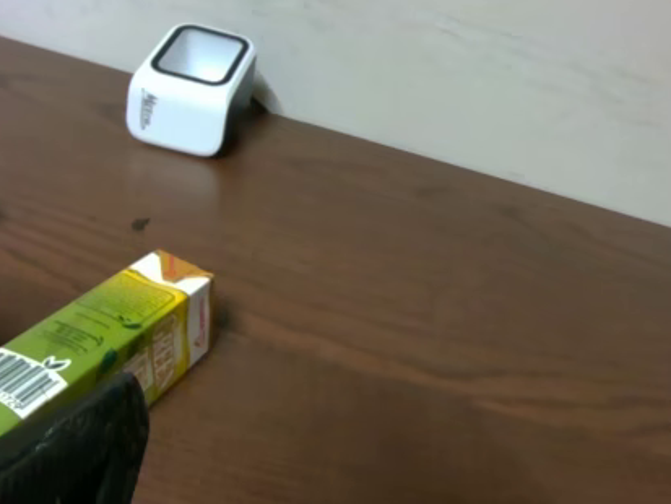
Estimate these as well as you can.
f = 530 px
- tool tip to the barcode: 0.181 meters.
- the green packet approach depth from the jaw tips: 0.118 meters.
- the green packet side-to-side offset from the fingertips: 0.119 meters to the left.
